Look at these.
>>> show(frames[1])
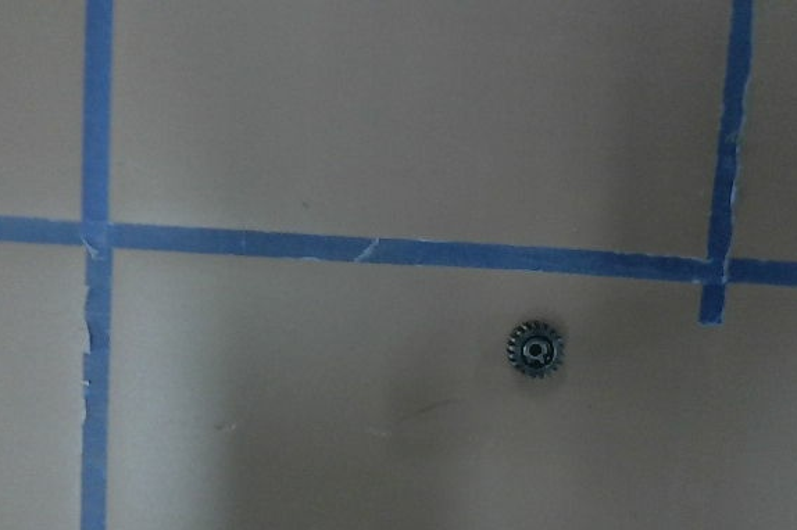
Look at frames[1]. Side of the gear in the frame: right.
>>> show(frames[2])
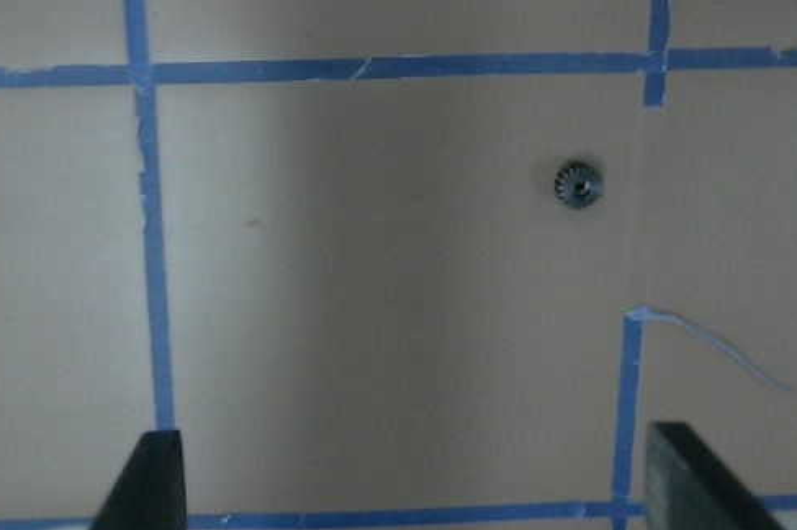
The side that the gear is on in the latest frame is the right.
